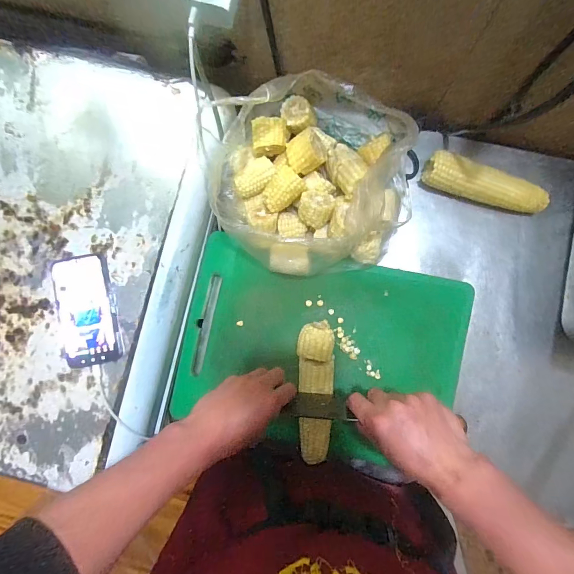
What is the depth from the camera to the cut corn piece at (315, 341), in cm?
55.7
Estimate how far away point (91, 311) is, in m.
0.51
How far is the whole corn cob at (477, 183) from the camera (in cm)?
57.6
